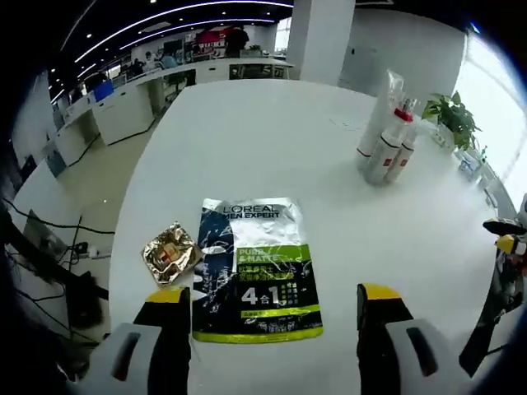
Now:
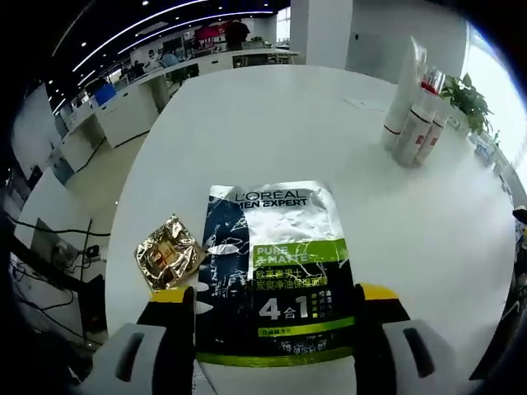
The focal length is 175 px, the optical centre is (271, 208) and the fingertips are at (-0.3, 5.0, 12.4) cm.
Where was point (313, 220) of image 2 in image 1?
[283, 230]
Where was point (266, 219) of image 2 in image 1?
[247, 227]
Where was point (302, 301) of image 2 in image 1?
[274, 290]
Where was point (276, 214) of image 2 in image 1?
[254, 224]
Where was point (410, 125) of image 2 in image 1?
[379, 149]
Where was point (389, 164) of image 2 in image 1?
[359, 183]
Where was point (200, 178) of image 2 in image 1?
[194, 190]
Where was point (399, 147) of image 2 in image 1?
[369, 168]
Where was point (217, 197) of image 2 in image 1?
[209, 208]
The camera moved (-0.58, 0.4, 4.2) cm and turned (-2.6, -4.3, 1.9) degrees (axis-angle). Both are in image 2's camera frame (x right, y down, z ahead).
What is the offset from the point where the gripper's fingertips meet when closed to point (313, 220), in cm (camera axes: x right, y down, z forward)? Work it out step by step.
In image 1: (283, 230)
Lens distortion: too large to triangulate
Depth by eye ≈ 14.5 cm
Right of the camera ≈ 3.6 cm
Down from the camera ≈ 1.1 cm
From the fingertips = (right, down, depth) - fingertips = (3.6, 1.1, 14.5) - (-0.3, 5.0, 12.4) = (3.9, -3.9, 2.1) cm
Between the fingers? no
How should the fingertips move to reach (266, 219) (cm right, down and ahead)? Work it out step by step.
In image 1: (247, 227)
Lens distortion: small
With the camera's turn undone = (247, 227) rotated by (2.6, 4.3, -1.9) degrees = (261, 219)
Shift in x = 261 - 266 = -5 px, too small to triangulate
Depth by eye ≈ 14.6 cm
Right of the camera = (x - centre x) · depth / focal length = (266 - 271) · 14.6 / 175 = -0.4 cm
Down from the camera = (y - centre y) · depth / focal length = (219 - 208) · 14.6 / 175 = 0.9 cm
From the fingertips = (right, down, depth) - fingertips = (-0.4, 0.9, 14.6) - (-0.3, 5.0, 12.4) = (-0.1, -4.1, 2.2) cm
Between the fingers? no
